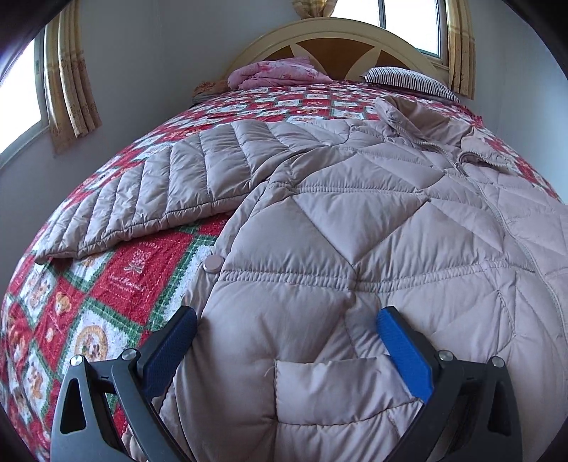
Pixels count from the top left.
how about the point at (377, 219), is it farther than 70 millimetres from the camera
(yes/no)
Yes
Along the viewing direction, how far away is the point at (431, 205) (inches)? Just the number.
6.0
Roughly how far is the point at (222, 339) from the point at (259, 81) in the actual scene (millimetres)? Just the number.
1306
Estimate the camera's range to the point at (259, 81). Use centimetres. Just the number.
97.7
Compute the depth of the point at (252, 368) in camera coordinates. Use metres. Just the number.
0.093
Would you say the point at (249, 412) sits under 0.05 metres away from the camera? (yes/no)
No
